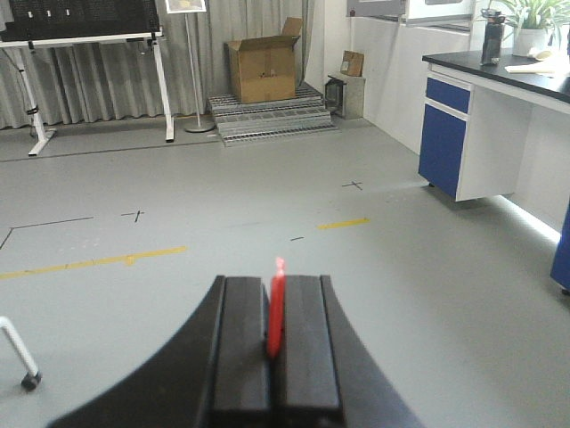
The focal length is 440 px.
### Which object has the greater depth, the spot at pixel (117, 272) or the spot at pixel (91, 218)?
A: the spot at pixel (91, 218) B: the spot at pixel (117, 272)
A

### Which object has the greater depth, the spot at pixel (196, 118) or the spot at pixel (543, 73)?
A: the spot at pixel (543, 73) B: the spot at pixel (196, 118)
B

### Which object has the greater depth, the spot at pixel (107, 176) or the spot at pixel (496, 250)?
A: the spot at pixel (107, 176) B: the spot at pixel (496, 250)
A

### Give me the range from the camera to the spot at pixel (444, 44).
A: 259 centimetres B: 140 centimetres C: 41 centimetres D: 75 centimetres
A

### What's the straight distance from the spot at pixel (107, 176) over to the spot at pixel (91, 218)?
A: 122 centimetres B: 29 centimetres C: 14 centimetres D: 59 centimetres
D

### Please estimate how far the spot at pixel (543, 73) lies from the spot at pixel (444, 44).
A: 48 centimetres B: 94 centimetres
B

